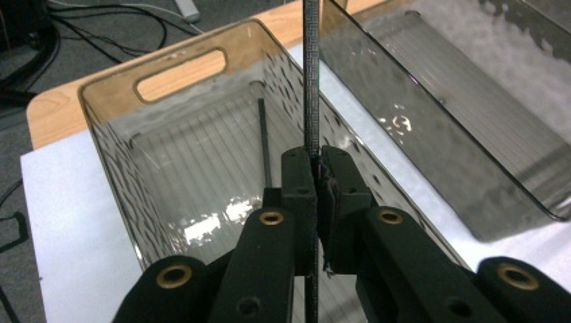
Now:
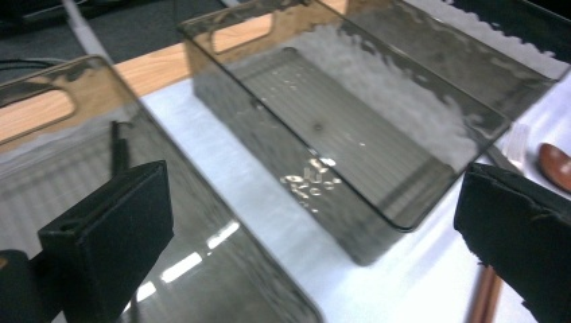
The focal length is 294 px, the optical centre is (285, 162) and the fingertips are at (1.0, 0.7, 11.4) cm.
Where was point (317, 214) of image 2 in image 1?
[440, 187]
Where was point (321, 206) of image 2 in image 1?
[450, 181]
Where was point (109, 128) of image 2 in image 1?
[245, 85]
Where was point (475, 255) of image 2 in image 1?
out of view
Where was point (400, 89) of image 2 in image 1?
[544, 67]
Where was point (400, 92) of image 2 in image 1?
[543, 70]
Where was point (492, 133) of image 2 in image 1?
out of view
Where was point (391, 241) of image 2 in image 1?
[534, 226]
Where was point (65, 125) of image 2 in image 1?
[214, 81]
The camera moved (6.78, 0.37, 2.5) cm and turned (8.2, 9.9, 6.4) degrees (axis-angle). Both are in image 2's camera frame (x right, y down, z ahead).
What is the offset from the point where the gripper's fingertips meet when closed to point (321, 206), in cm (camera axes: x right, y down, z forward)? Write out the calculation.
Match in image 1: (450, 181)
Lens distortion: small
With the camera's turn undone = (450, 181) rotated by (-8.2, -9.9, -6.4) degrees = (394, 206)
Disparity in x = 394 − 321 = 73 px
Pixels from centre = 394 − 285 = 109 px
Depth = (focal length × move right − pixels from centre × move ahead) ÷ disparity = (294 × 6.78 − 109 × 2.5) ÷ 73 = (1993.32 − 272.5) ÷ 73 = 1720.82 ÷ 73 = 23.6 cm
Right of the camera = (x − centre x) × depth ÷ focal length = (321 − 285) × 23.6 ÷ 294 = 2.9 cm
Down from the camera = (y − centre y) × depth ÷ focal length = (206 − 162) × 23.6 ÷ 294 = 3.5 cm
Offset = (right, down, depth) − fingertips = (2.9, 3.5, 23.6) − (1.0, 0.7, 11.4) = (1.9, 2.8, 12.2) cm
Between the fingers? no
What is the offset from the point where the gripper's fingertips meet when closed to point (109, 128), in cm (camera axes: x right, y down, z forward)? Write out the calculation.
Match in image 1: (245, 85)
Lens distortion: small
With the camera's turn undone = (245, 85) rotated by (-8.2, -9.9, -6.4) degrees = (187, 134)
Disparity in x = 187 − 109 = 78 px
Pixels from centre = 187 − 285 = -98 px
Depth = (focal length × move right − pixels from centre × move ahead) ÷ disparity = (294 × 6.78 − (-98) × 2.5) ÷ 78 = (1993.32 − (-245)) ÷ 78 = 2238.32 ÷ 78 = 28.7 cm
Right of the camera ≈ -17.4 cm
Down from the camera ≈ -3.3 cm
Offset = (right, down, depth) − fingertips = (-17.4, -3.3, 28.7) − (1.0, 0.7, 11.4) = (-18.4, -4.0, 17.3) cm
Between the fingers? no
